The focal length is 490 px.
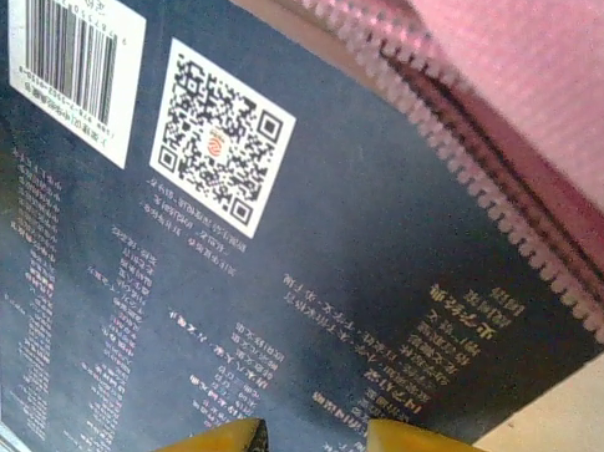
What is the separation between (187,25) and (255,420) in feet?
0.220

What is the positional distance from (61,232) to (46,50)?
0.040m

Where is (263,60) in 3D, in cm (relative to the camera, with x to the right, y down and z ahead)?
(-0.6, -2.5, 7.7)

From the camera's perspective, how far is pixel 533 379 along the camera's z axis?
75mm

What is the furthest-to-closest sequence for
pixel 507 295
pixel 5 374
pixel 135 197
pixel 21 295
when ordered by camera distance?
pixel 5 374
pixel 21 295
pixel 135 197
pixel 507 295

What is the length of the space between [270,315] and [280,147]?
0.034m

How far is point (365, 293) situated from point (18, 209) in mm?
92

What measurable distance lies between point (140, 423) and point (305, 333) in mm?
68

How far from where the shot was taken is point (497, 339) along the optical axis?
75mm

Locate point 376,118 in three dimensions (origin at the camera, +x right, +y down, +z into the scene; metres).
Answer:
(0.011, -0.015, 0.072)

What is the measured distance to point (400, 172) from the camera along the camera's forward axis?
0.239 ft

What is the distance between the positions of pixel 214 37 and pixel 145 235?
0.139 ft

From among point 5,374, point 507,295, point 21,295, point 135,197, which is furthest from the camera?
point 5,374

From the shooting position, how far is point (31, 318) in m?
0.140

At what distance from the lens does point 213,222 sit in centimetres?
9.0

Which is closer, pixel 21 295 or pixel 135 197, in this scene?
pixel 135 197

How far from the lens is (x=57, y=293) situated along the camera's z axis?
0.127 metres

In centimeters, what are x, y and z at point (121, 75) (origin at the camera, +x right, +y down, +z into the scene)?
(-3.2, -2.7, 8.9)

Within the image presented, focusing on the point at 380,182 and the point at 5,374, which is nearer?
the point at 380,182

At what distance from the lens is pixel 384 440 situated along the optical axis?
7.7 cm

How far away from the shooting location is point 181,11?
0.080m

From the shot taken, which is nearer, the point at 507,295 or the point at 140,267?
the point at 507,295

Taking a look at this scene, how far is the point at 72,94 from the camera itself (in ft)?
0.317
